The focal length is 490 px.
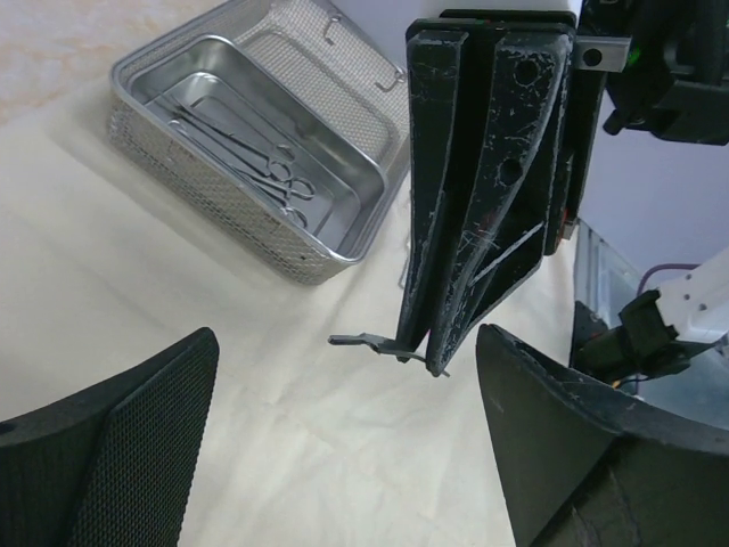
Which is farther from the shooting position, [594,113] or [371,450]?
[371,450]

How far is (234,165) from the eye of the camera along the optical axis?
0.470m

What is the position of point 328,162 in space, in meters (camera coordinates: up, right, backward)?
(0.123, -0.041, -0.546)

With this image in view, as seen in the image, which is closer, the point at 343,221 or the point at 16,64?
the point at 16,64

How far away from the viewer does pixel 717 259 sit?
50.2cm

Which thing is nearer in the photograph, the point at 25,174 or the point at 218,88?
the point at 25,174

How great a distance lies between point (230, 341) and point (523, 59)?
30.4 centimetres

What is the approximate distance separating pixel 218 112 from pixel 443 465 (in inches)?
16.07

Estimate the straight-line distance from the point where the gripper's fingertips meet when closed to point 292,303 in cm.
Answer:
29.8

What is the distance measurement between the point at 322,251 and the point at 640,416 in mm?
336

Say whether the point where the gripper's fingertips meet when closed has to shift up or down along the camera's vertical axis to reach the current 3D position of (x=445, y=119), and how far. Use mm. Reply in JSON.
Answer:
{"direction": "up", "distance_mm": 76}

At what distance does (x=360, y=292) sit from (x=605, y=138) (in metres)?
0.540

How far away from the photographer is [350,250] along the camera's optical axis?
440 millimetres

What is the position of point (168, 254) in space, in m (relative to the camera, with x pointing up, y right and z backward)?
(0.015, -0.161, -0.395)

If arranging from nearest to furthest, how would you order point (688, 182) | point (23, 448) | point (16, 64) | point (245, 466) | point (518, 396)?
point (23, 448) → point (518, 396) → point (245, 466) → point (16, 64) → point (688, 182)

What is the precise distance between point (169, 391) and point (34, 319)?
0.275 m

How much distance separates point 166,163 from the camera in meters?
0.401

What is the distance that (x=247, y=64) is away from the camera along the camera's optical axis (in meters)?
0.501

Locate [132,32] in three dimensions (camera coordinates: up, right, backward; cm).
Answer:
(24.7, -23.8, -49.2)

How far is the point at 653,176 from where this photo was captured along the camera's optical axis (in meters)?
0.806

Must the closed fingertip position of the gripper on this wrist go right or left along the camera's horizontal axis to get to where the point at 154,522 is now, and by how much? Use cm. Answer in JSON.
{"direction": "left", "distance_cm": 3.7}

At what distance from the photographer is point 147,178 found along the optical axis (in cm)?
41.8

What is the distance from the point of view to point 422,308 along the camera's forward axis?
0.191 metres

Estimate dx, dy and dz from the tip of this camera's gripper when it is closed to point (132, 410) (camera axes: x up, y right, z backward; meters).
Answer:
(-0.006, -0.037, 0.061)

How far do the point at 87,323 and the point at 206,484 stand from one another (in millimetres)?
139

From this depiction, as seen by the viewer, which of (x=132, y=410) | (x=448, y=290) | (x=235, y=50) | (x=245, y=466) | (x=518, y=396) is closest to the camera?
(x=132, y=410)

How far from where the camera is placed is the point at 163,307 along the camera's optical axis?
0.371m
